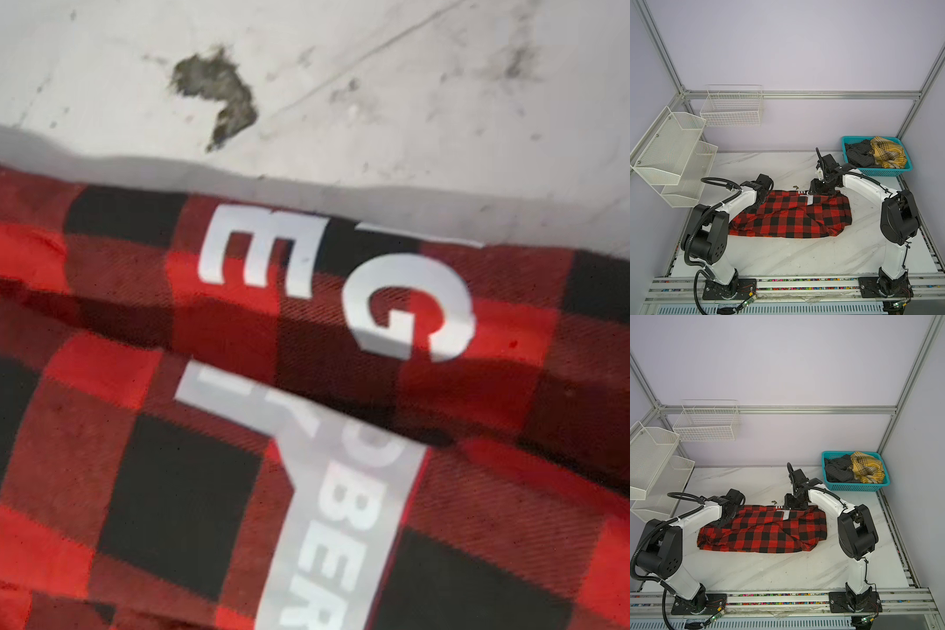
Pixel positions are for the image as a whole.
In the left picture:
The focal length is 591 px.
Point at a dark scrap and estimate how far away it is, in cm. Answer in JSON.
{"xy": [214, 90], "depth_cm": 18.2}
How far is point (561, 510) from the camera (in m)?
0.124
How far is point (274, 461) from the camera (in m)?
0.148
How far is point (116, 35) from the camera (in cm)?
19.1
